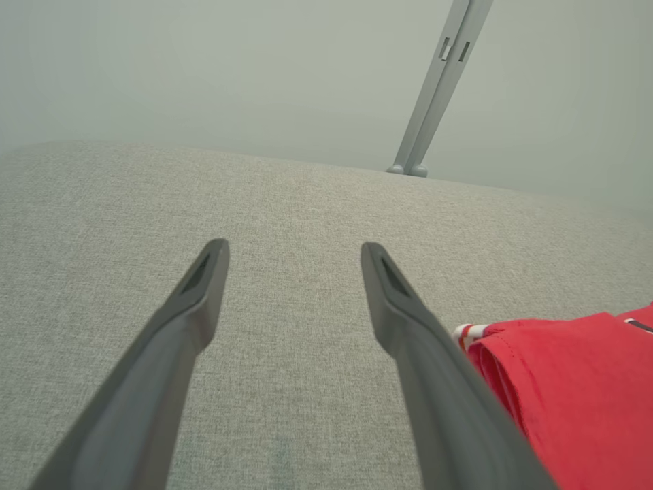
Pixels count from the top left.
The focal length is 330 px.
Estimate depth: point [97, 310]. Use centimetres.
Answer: 19cm
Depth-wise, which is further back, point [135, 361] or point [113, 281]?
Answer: Point [113, 281]
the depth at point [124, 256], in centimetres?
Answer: 22cm
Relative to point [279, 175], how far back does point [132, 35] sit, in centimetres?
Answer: 8cm
